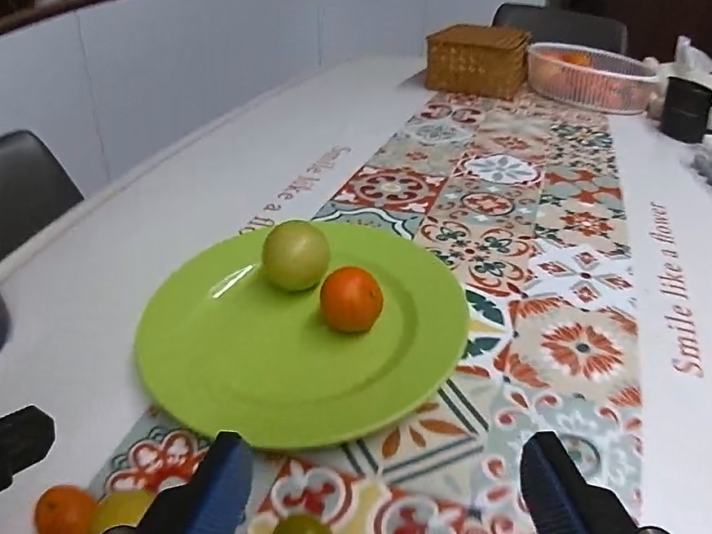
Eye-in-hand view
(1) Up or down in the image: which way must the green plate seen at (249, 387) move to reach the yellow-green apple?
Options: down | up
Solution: up
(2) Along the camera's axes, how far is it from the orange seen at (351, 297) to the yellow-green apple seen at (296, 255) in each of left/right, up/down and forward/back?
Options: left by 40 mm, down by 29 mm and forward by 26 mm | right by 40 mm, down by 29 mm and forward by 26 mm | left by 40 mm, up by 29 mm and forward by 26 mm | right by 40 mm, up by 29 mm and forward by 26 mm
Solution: left by 40 mm, up by 29 mm and forward by 26 mm
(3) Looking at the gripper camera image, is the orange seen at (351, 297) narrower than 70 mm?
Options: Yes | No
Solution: Yes
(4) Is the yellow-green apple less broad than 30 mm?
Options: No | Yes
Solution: No
